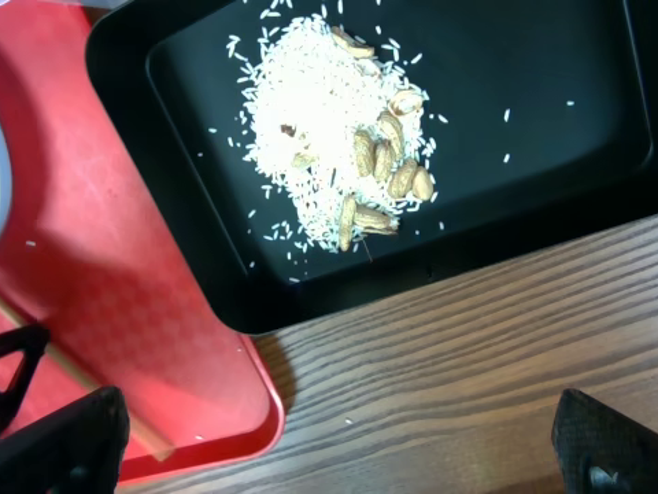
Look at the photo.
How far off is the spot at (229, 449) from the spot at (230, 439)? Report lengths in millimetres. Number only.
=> 7
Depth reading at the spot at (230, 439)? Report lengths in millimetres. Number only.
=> 354
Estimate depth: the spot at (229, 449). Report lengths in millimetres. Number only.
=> 350
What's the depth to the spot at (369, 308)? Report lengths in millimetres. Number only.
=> 296
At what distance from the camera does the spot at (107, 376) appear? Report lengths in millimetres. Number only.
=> 354
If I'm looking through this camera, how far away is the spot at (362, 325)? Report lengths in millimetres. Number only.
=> 302
